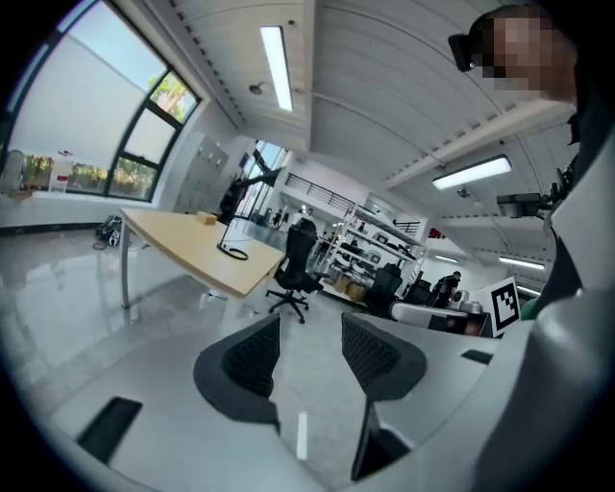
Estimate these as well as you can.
**How far off is pixel x=384, y=180 from whoever took this picture?
[1] 4.3 metres
[2] 2.9 metres**
[2] 2.9 metres

**Depth reading at pixel x=338, y=247?
[1] 1.8 metres
[2] 2.6 metres**
[2] 2.6 metres

**Which sits closer to the camera, pixel x=233, y=142 or pixel x=368, y=161, in this frame?
[1] pixel x=368, y=161
[2] pixel x=233, y=142**
[1] pixel x=368, y=161

**Based on this photo, what's the distance between pixel x=338, y=247 and pixel x=368, y=161?
[1] 1.8 metres
[2] 1.0 metres**
[1] 1.8 metres

